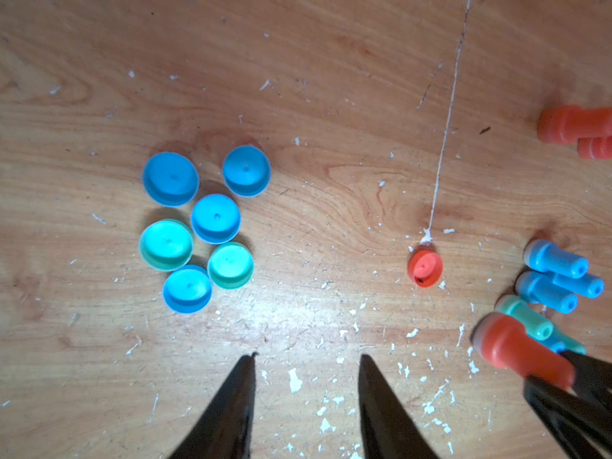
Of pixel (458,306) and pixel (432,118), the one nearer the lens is pixel (432,118).
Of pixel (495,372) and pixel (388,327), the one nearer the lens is pixel (388,327).
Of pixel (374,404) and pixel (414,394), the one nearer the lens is pixel (374,404).
